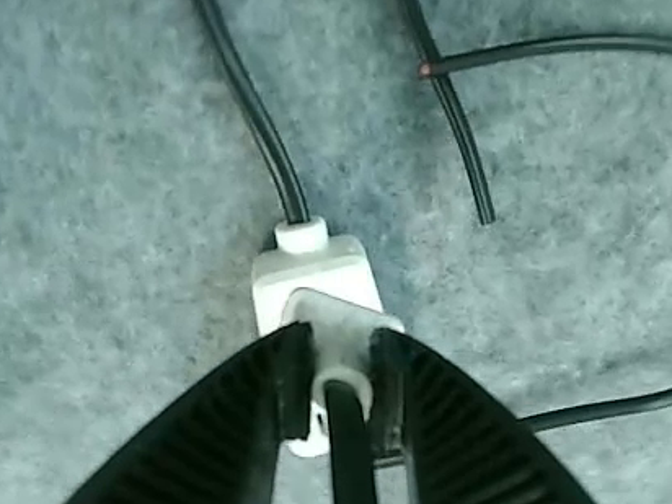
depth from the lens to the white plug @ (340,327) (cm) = 13.7
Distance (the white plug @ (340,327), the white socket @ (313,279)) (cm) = 3.1
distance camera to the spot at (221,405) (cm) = 10.8
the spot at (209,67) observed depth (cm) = 16.4
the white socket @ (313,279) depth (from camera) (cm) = 16.7
